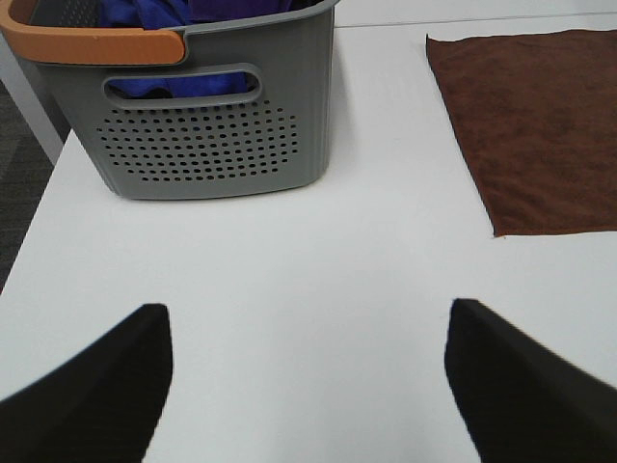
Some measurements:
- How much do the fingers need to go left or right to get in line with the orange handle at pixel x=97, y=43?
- 5.4 in left
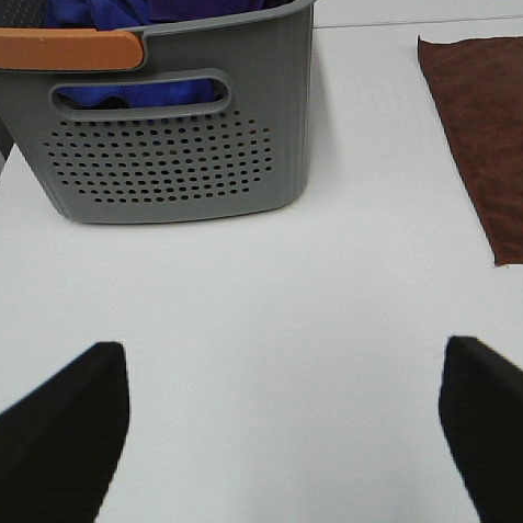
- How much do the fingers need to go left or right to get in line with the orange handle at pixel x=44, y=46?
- 5.4 in left
